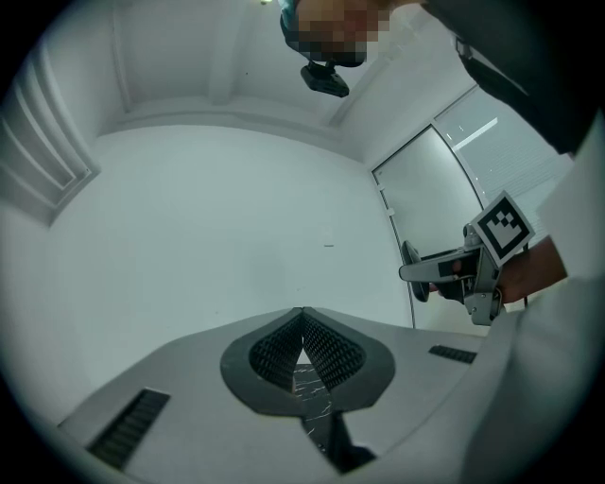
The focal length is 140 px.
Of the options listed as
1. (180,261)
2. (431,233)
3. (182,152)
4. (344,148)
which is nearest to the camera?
(180,261)

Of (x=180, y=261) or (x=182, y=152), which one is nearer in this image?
(x=180, y=261)

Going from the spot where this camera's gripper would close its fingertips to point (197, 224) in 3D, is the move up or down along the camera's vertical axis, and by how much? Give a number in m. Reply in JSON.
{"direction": "up", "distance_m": 0.145}

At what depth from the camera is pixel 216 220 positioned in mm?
745

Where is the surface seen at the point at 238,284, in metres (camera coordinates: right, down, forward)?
(-0.354, 0.237, 0.719)

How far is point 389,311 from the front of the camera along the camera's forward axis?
111.1cm

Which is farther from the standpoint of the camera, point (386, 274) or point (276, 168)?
point (386, 274)

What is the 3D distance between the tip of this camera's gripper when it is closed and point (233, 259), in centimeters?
74.7

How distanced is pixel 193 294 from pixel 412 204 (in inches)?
75.97

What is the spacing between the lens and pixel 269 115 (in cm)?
134.7

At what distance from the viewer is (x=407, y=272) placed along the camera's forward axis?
179 millimetres

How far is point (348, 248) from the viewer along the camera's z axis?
1.096 metres

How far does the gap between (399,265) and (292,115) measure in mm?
2234

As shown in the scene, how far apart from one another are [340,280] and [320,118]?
2.223m

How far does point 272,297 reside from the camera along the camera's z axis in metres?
0.776

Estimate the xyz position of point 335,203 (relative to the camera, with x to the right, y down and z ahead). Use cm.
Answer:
(26.6, -31.4, 116.8)

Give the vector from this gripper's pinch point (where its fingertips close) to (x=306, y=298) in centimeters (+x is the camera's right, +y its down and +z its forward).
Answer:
(1.1, 30.8, 74.5)

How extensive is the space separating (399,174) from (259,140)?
1.472 meters

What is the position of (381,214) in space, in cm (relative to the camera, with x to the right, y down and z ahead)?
(84.7, -29.0, 142.7)

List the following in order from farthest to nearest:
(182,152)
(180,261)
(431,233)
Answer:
(431,233)
(182,152)
(180,261)

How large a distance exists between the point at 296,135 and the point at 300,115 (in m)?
0.379

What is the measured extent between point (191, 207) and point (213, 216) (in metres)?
0.147

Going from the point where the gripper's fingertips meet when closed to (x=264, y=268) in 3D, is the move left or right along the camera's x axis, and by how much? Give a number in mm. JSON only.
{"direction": "left", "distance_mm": 236}

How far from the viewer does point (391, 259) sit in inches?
51.21

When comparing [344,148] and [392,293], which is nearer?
[392,293]

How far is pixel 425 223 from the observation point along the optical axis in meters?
1.151

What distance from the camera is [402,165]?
1291 mm
